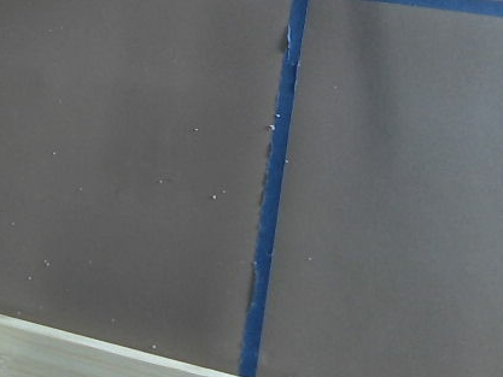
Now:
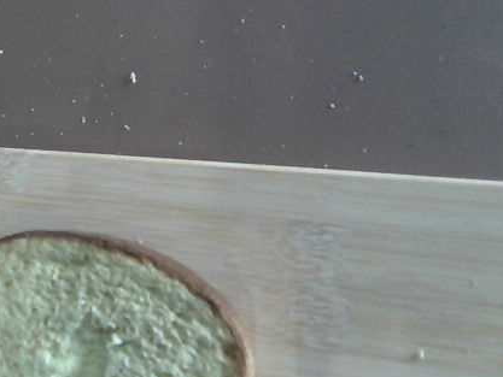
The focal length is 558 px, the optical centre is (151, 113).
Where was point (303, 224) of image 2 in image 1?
out of view
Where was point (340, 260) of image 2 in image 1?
[5, 375]
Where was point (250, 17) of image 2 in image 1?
out of view
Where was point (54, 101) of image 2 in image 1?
out of view
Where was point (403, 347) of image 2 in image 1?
out of view
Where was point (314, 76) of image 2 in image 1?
[23, 258]
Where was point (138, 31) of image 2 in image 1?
out of view
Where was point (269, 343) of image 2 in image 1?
out of view
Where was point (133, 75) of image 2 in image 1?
out of view
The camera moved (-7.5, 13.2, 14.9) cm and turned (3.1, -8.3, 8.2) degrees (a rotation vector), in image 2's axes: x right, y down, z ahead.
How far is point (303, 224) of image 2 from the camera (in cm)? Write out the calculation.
In image 1: out of view, so can't triangulate
Depth by eye ~ 18.3 cm
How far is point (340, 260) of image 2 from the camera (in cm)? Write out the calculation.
In image 1: (5, 375)
Lens distortion: small
Corrected for the turn = (5, 375) rotated by (-3.1, 8.3, -8.2) degrees = (126, 419)
Parallax in x = 126 - 340 = -214 px
Pixels from centre = 126 - 151 = -25 px
Depth = (focal length * move right - pixels from centre * move ahead) / parallax = (558 * (-7.5) - (-25) * 14.9) / (-214) = (-4185 - (-372.5)) / (-214) = -3812.5 / (-214) = 17.8 cm
